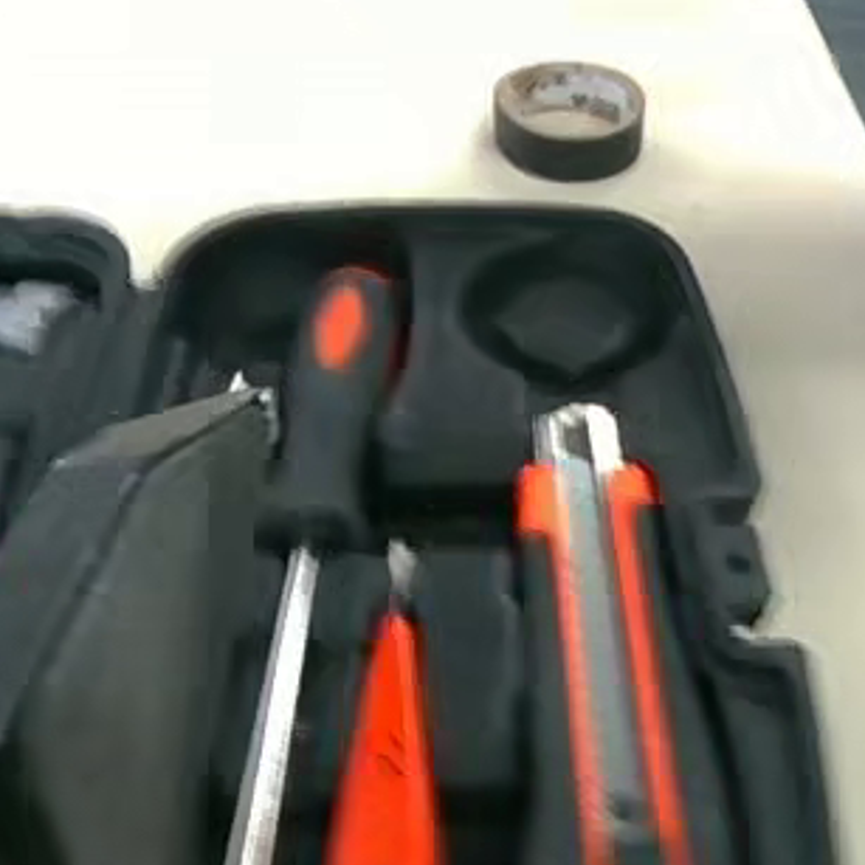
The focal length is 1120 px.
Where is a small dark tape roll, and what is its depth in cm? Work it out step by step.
Location: (564, 116)
Endpoints: (494, 122), (641, 122)
Apparent size = 641 − 494 = 147 px
Physical size ≈ 5.0 cm
Depth = focal length × physical size ÷ apparent size = 1120 × 5.0 ÷ 147 = 38.1 cm
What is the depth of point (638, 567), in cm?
23.8
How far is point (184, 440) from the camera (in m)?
0.083
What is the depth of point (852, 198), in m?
0.375
